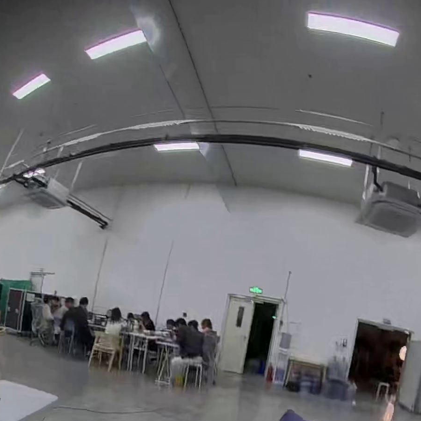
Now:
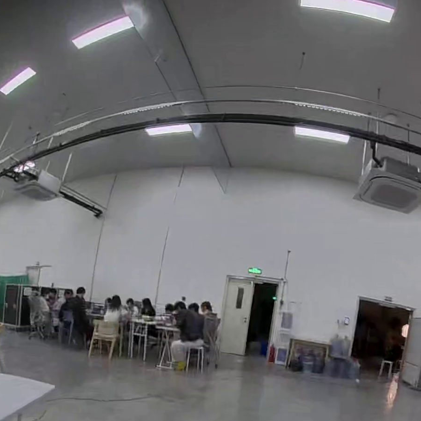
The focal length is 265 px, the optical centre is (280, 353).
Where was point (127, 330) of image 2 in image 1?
[127, 343]
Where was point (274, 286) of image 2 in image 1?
[274, 306]
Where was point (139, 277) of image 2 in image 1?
[141, 290]
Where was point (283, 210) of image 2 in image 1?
[285, 231]
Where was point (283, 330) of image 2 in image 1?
[281, 350]
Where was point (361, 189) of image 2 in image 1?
[362, 213]
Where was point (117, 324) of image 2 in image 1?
[118, 337]
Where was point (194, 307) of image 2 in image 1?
[194, 324]
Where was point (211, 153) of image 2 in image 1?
[217, 172]
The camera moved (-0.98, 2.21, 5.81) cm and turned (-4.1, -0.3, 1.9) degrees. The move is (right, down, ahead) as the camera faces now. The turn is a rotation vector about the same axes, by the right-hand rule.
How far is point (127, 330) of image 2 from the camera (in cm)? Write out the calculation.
Same point in image 1: (127, 343)
Lens distortion: too large to triangulate
Depth by eye ~ 491.4 cm
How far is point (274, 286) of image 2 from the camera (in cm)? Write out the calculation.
Same point in image 1: (274, 306)
Lens distortion: small
Corrected for the turn = (274, 306) rotated by (4.1, 0.3, -1.9) degrees = (273, 286)
Parallax in x = 273 - 274 = -1 px, too small to triangulate
Depth by eye ~ 692.8 cm
